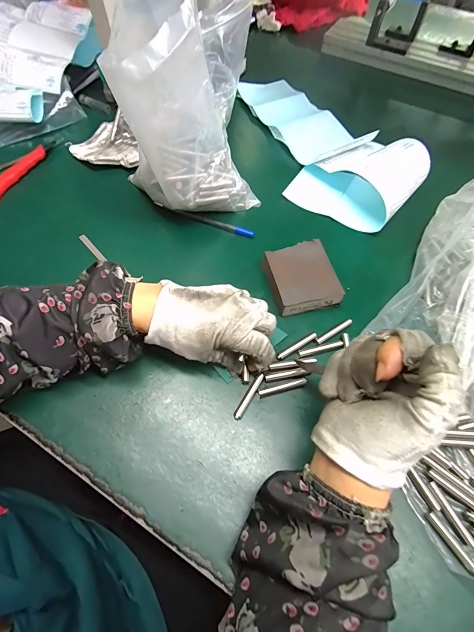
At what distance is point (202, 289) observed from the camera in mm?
313

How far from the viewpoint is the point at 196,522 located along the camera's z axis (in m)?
0.26

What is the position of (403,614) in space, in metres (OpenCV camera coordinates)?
(0.119, 0.213, 0.236)

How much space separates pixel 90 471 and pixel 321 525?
0.630 ft

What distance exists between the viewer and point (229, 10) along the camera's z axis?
1.282 feet

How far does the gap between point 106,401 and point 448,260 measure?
15.59 inches

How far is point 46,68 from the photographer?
523 millimetres

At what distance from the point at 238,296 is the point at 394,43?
686mm

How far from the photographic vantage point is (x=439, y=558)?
252mm

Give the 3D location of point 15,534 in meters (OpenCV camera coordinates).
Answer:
(-0.156, 0.154, 0.232)

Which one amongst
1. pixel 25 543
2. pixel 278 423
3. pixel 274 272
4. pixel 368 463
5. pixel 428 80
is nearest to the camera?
pixel 368 463

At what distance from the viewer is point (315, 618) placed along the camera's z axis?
0.601 ft

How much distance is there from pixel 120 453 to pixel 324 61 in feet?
2.75

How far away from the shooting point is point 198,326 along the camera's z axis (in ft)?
0.92

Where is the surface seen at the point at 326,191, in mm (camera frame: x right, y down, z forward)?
(127, -177, 468)

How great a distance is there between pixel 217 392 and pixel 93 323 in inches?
5.07

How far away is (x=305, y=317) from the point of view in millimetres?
363

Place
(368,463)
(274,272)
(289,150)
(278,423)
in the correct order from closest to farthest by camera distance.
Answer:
(368,463), (278,423), (274,272), (289,150)

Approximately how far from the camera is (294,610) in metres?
0.19

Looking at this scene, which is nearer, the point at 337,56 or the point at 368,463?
the point at 368,463

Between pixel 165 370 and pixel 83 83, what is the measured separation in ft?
1.87

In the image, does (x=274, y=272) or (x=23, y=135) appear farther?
(x=23, y=135)

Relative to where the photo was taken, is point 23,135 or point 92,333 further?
point 23,135
